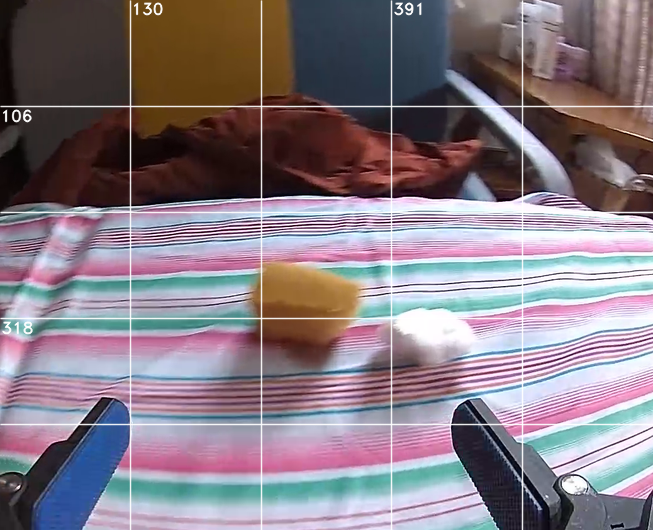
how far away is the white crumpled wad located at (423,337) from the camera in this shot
252 mm

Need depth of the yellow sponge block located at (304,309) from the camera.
249 mm

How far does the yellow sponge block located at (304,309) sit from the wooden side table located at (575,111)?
864 mm

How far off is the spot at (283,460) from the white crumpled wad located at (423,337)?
122 mm

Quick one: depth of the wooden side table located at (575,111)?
723 mm

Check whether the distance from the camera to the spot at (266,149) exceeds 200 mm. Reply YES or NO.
YES

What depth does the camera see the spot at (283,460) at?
218 mm

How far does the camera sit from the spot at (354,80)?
825 mm

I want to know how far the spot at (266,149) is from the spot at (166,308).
280 mm

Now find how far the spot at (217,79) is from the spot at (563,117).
781 mm

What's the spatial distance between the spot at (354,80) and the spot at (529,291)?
677 mm

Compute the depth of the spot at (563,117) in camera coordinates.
697 mm

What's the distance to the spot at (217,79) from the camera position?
791 mm

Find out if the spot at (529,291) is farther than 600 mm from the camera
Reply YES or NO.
NO

